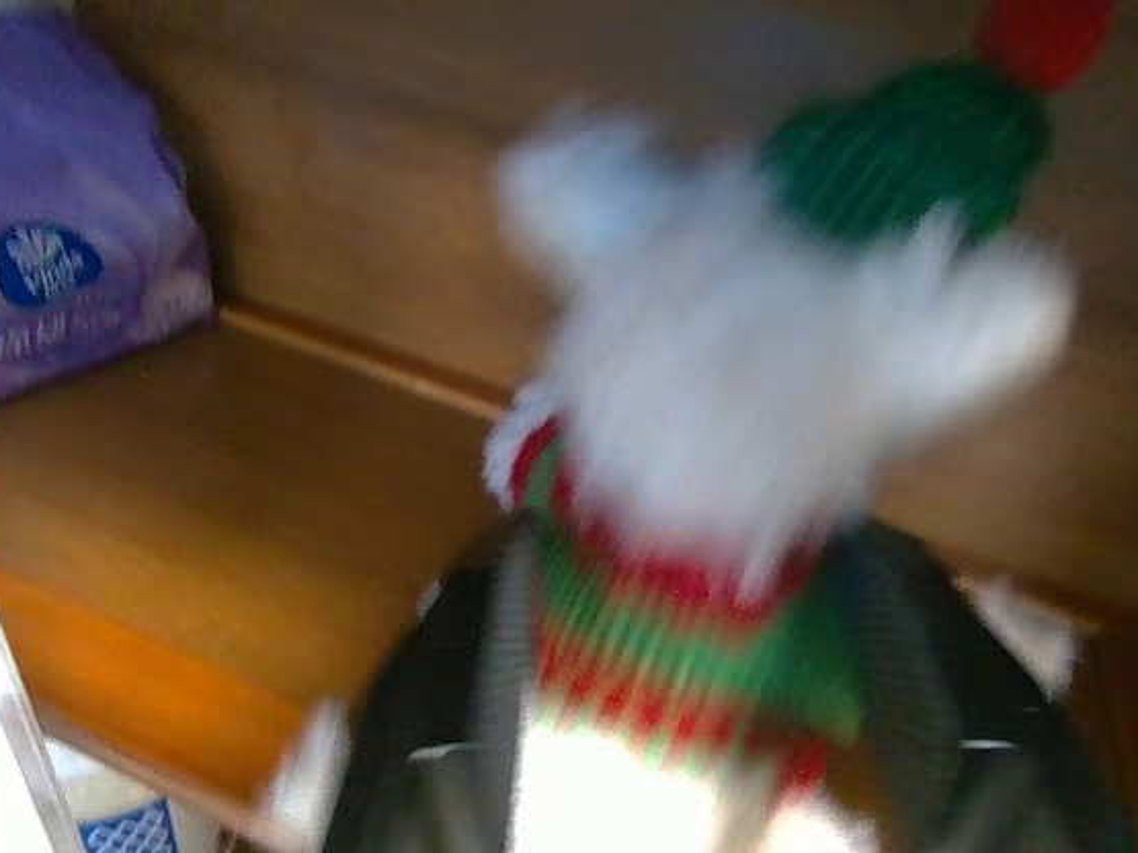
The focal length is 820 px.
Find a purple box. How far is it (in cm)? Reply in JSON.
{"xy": [68, 249], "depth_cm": 24.4}
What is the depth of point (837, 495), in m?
0.100
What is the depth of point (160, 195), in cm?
27.1
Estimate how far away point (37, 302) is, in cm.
23.9
